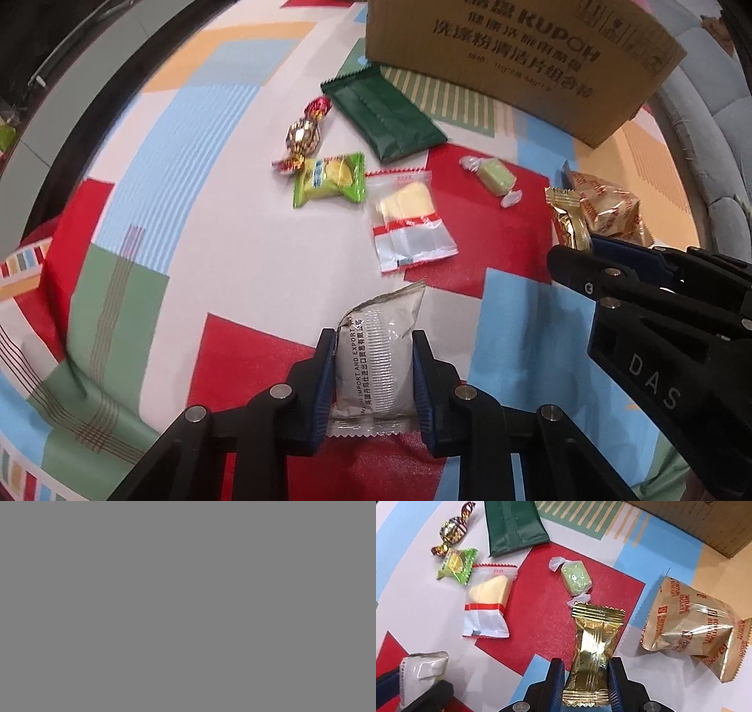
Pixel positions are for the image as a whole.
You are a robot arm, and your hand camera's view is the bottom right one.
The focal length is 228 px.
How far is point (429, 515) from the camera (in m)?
0.205
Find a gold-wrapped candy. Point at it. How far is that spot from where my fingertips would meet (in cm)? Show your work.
Where the fingertips would meet: pixel (587, 665), depth: about 12.9 cm
Gold-wrapped candy: pixel (595, 644), depth: about 12.3 cm
Ahead = object depth - fingertip depth = 12.3 - 12.9 = -0.6 cm
Right of the fingertips: about 0.4 cm
Down from the fingertips: about -1.4 cm
Straight-line distance = sqrt(ahead^2 + right^2 + down^2) = sqrt((-0.6)^2 + 0.4^2 + (-1.4)^2) = 1.6 cm
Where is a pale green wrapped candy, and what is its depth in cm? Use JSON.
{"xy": [575, 579], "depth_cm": 16.6}
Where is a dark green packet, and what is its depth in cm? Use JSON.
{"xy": [512, 519], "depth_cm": 18.5}
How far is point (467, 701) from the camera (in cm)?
14.9
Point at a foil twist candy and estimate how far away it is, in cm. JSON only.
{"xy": [453, 530], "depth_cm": 17.7}
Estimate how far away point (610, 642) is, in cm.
12.4
